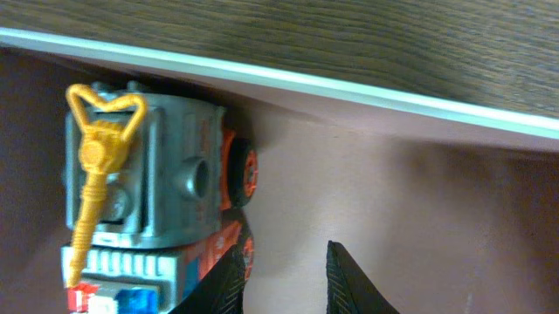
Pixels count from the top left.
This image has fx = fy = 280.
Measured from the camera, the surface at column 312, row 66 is 15.0 centimeters away.
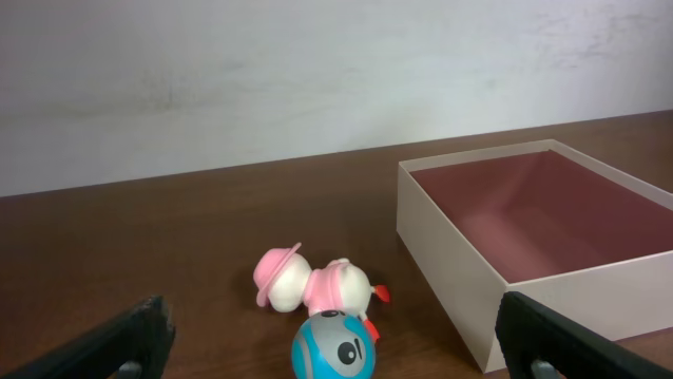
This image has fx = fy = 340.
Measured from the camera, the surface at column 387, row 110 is 62.5 centimeters away.
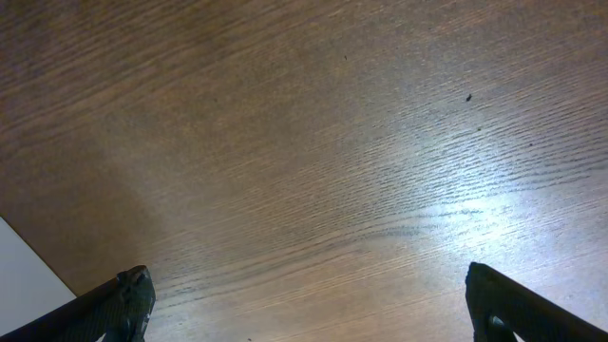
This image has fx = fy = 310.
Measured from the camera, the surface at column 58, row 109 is 19.6 centimeters away.
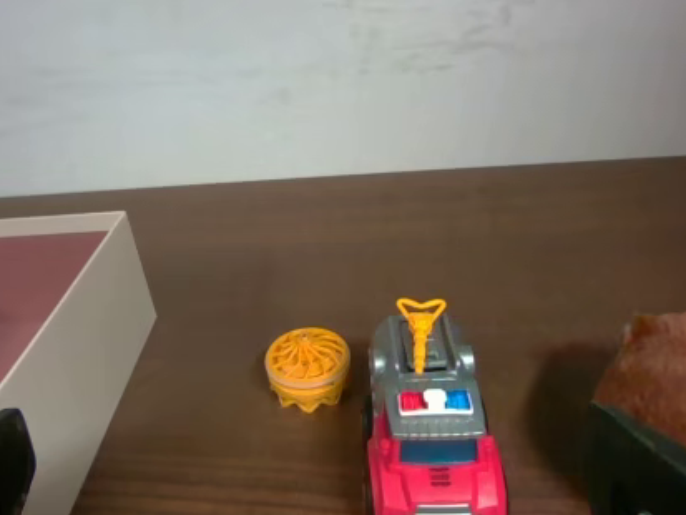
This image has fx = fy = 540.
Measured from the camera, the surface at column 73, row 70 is 56.6 centimeters away.
